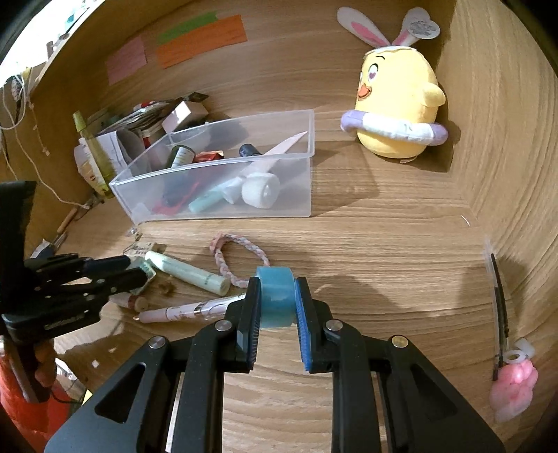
(1) i need the depth for the spot at pixel (137, 266)
Solution: The spot at pixel (137, 266) sits about 18.8 cm away.
(2) What's the 3D distance the spot at pixel (151, 202) to the spot at pixel (151, 256)?
Solution: Somewhere around 7.9 cm.
(3) Pick the farther one: the spot at pixel (144, 346) or the spot at pixel (103, 241).
Solution: The spot at pixel (103, 241), it's more distant.
